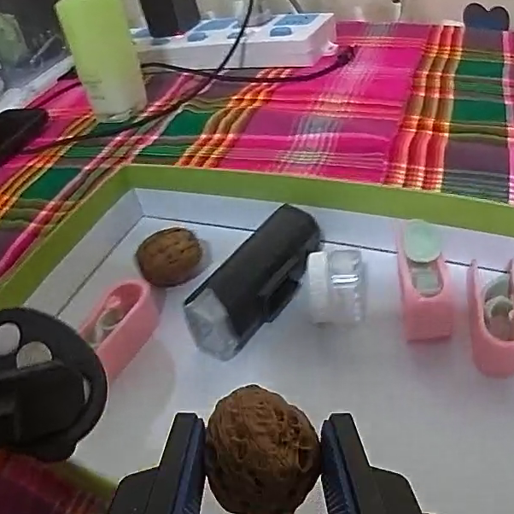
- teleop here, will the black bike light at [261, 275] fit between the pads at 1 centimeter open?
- Nope.
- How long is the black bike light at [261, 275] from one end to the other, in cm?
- 7.0 centimeters.
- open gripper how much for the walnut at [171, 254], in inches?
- 1.2 inches.
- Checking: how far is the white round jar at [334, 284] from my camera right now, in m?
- 0.188 meters.
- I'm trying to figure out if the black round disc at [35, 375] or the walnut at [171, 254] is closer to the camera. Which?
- The black round disc.
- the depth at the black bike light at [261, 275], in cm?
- 19.8 centimeters.
